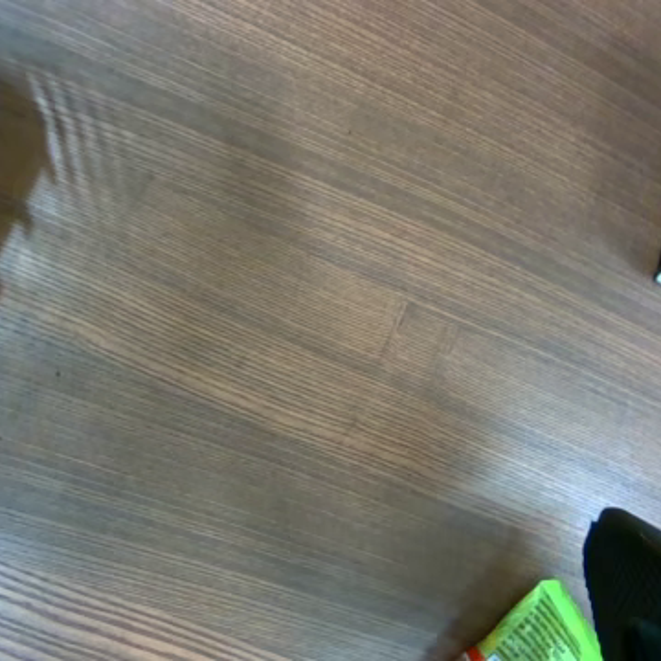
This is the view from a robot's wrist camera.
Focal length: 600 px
Operator: How far to the side of the end effector does the green snack bag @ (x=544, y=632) lie?
1. 15.3 cm to the right
2. 15.3 cm to the left
Robot: 1
Operator: How much reach is still needed along the approach axis to get level with the green snack bag?
1. 17.1 cm
2. 27.9 cm
Robot: 1
Operator: End effector frame, image vertical: up or down toward the green snack bag?
1. up
2. down
Robot: 2
